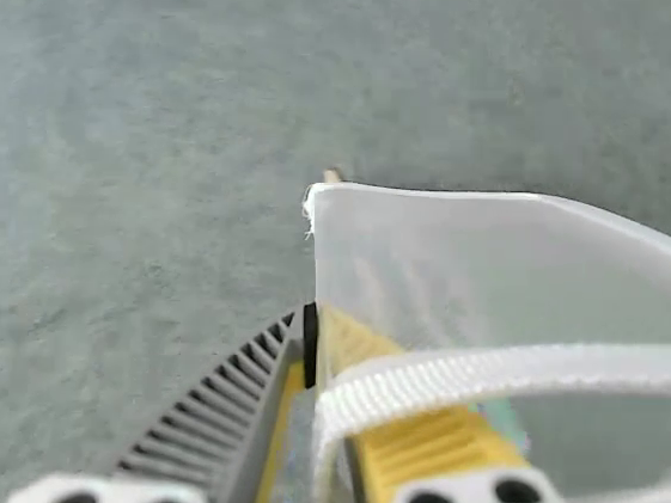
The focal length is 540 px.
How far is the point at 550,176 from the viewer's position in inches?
15.44

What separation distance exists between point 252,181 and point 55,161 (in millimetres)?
151

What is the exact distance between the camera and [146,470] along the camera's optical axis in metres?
0.081

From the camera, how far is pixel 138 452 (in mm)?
85

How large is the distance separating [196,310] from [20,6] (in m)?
0.330

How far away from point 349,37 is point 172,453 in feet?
1.379

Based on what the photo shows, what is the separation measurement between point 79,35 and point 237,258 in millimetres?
252

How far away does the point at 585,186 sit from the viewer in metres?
0.388

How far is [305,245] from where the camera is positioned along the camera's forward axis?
37.7 centimetres

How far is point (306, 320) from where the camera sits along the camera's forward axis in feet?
0.424

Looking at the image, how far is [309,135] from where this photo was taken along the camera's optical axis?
0.412 m

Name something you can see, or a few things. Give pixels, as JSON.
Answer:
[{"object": "white webbing strap", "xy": [508, 372]}]

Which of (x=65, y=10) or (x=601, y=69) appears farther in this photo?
(x=65, y=10)

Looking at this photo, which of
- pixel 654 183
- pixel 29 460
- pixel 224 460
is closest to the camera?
pixel 224 460

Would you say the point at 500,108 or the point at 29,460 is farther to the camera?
the point at 500,108

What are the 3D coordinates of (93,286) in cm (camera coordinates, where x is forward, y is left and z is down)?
(37.2, 16.3, 2.3)

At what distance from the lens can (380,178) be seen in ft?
1.299

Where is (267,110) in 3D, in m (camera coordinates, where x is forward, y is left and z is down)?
(0.423, 0.053, -0.110)
